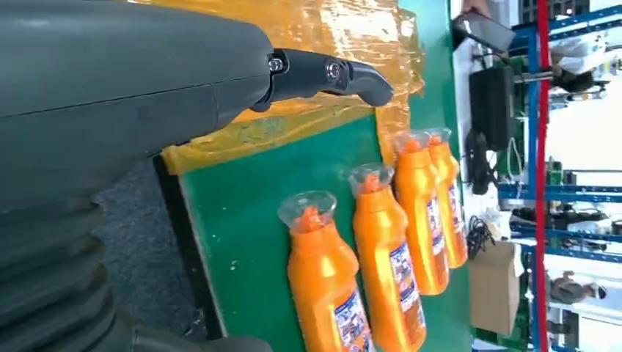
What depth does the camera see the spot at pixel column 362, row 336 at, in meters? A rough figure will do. 0.36
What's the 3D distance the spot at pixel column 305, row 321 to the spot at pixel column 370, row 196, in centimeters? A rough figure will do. 18
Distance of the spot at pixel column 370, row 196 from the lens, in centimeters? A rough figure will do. 43
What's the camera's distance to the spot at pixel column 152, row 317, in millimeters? 962
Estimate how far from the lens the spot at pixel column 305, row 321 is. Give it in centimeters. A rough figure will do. 35
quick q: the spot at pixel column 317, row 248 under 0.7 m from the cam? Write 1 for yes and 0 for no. 1
